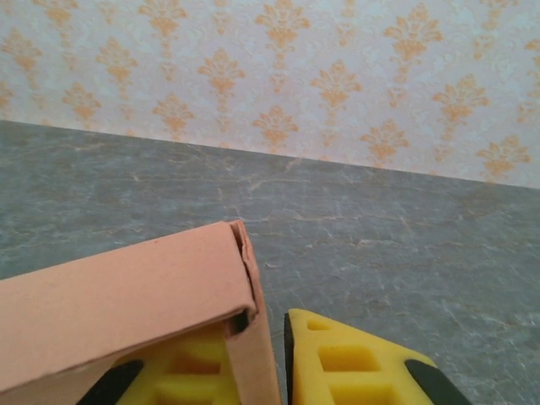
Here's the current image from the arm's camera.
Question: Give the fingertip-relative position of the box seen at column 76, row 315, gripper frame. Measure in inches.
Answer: Left: 1.7 in, up: 0.8 in, back: 0.7 in.

